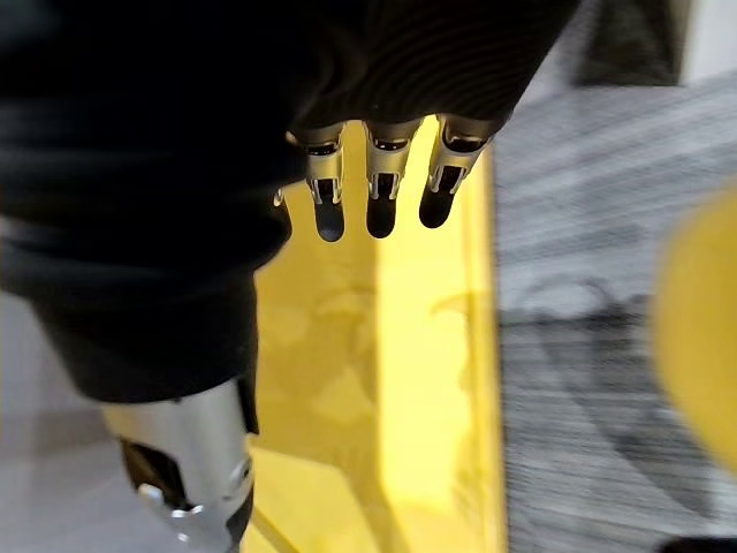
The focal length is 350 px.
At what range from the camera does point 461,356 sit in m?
0.43

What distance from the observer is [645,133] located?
18.89 inches

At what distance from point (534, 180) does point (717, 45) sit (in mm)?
252

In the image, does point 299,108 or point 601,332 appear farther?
point 601,332

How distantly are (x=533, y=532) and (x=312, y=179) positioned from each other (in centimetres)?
62.7

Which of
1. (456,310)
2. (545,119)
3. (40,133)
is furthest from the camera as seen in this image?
(545,119)

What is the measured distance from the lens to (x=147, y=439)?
0.07 m

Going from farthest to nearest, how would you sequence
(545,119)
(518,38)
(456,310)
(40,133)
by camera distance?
(545,119), (456,310), (518,38), (40,133)

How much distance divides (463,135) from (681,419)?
53.1 cm

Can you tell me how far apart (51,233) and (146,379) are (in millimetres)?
30

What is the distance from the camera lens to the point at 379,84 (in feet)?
0.22

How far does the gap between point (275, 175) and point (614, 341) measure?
571 mm

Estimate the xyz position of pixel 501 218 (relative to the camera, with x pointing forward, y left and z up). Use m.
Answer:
(0.595, -0.247, 0.122)

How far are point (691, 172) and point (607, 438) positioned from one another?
0.37 meters

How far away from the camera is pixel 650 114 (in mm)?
477

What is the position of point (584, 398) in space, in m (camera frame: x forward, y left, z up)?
(0.499, -0.329, -0.159)

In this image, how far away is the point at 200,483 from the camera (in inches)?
3.30

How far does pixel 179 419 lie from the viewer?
0.07m

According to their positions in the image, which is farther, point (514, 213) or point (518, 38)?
point (514, 213)

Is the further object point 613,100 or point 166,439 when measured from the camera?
point 613,100

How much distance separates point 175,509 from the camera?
85 mm

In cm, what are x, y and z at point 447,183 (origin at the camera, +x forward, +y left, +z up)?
(13.9, -3.6, 4.3)

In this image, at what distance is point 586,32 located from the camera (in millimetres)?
547
